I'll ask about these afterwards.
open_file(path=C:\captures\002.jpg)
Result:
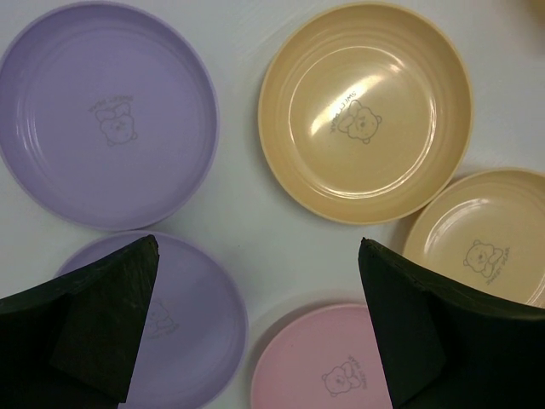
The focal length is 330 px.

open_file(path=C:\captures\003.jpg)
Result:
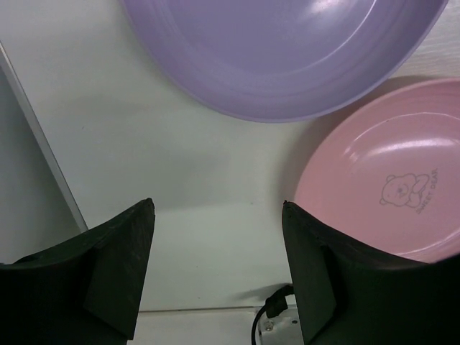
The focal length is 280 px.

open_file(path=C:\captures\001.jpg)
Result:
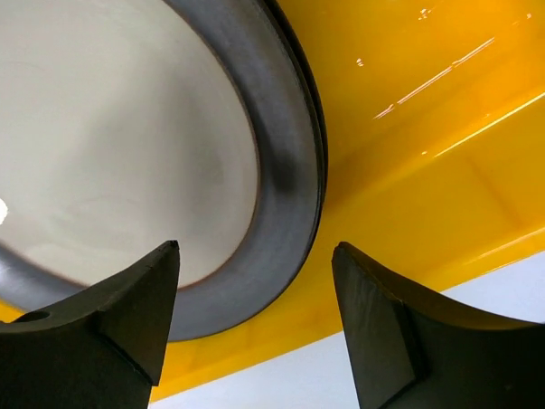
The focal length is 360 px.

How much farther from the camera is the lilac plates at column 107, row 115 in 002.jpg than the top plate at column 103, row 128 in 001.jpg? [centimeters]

15.2

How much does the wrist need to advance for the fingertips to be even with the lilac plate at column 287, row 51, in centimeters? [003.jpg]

11.2

